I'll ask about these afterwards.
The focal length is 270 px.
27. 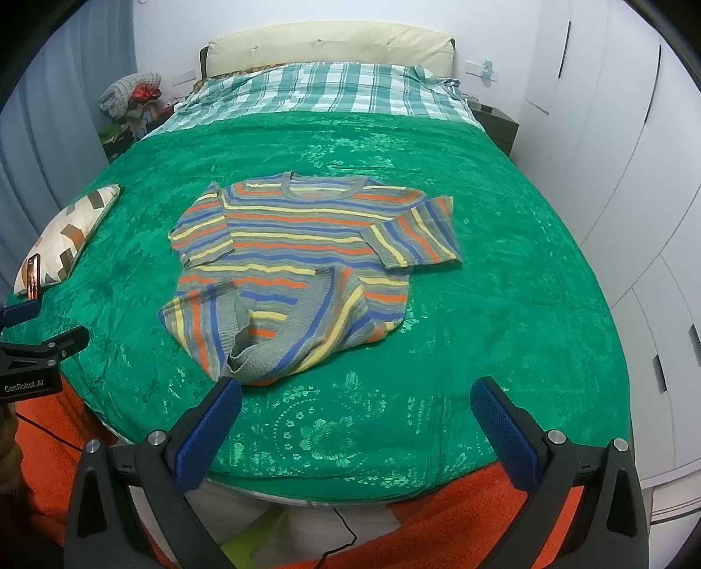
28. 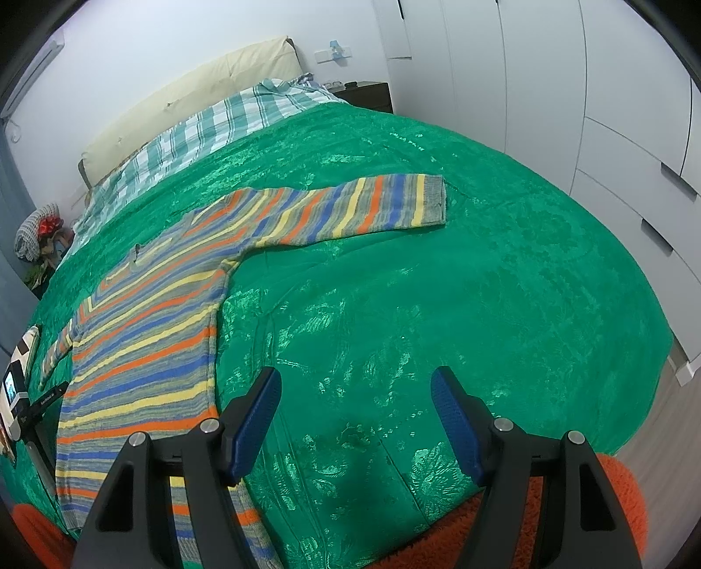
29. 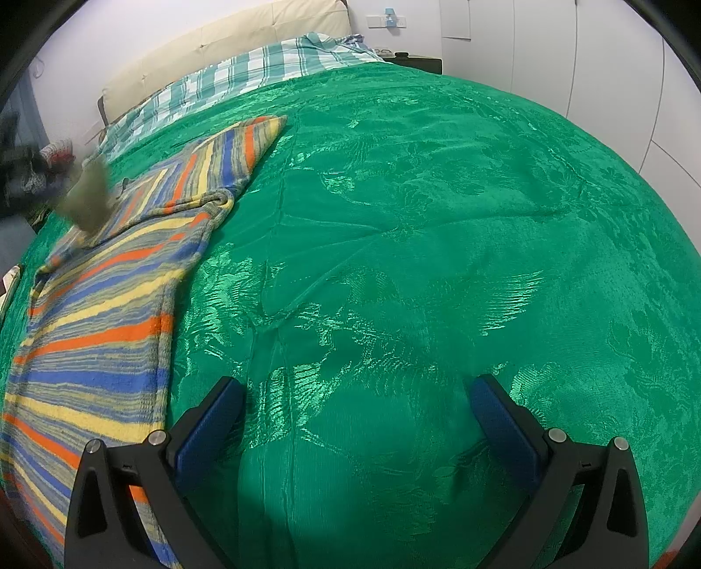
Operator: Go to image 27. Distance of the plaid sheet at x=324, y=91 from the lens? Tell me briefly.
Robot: I'd say 112.6 centimeters.
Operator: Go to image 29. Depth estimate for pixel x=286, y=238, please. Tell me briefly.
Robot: Approximately 15.1 centimeters.
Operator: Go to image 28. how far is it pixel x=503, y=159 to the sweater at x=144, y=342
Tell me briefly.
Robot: roughly 53.9 centimeters
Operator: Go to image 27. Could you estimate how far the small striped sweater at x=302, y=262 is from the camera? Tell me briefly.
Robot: Depth: 39.8 centimeters.
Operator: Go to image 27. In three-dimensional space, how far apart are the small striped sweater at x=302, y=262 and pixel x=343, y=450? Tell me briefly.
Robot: My estimate is 26.7 centimeters.
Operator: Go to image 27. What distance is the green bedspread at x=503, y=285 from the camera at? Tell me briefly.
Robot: Roughly 38.4 centimeters from the viewpoint.
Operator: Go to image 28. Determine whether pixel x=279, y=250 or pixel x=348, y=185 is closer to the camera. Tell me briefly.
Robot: Pixel x=279, y=250 is nearer the lens.
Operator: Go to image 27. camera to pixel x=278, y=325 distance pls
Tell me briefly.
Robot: Somewhere near 33.1 centimeters.
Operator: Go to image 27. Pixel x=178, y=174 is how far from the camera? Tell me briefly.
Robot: 59.6 centimeters, roughly.
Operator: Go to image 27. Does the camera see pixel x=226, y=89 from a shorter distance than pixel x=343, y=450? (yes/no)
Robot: No.
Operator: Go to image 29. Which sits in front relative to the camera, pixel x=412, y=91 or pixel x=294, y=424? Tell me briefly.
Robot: Looks like pixel x=294, y=424.
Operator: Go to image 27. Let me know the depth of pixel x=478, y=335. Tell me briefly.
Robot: Depth: 33.5 centimeters.
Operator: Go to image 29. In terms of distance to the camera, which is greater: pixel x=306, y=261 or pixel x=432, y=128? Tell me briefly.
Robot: Pixel x=432, y=128, I'd say.
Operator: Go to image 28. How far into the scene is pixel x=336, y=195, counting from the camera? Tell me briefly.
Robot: Depth: 33.8 centimeters.
